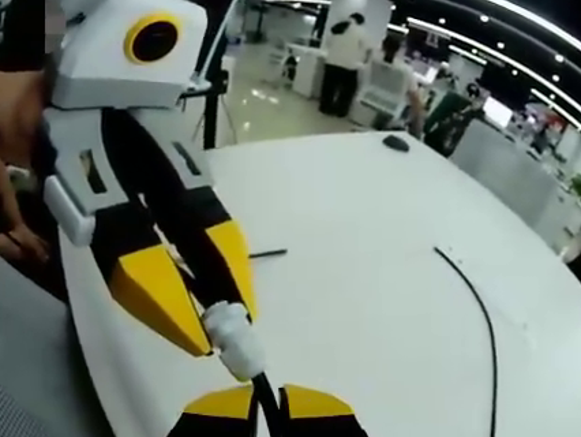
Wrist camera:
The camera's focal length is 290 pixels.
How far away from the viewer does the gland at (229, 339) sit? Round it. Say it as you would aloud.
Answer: four inches
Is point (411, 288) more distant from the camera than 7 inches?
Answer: yes
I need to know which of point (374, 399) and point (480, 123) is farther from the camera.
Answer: point (480, 123)
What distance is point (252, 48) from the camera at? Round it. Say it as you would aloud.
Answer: one hundred ninety-five inches
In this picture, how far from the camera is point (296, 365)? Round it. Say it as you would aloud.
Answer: eleven inches
